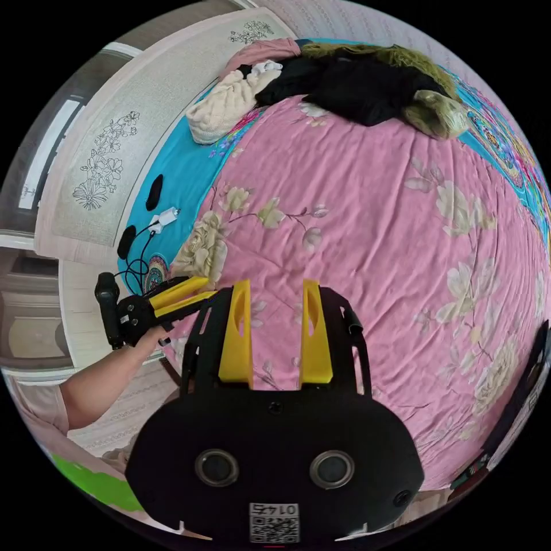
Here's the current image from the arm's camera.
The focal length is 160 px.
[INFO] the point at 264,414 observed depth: 4.2 centimetres
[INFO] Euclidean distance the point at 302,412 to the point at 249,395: 1.9 centimetres
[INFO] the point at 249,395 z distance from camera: 4.8 centimetres
